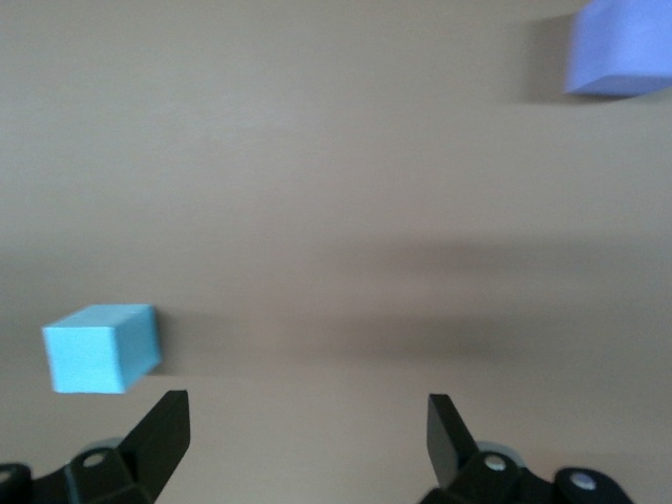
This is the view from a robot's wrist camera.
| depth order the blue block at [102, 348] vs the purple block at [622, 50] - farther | blue block |
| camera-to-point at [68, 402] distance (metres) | 0.41 |
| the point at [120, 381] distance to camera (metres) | 0.34 |
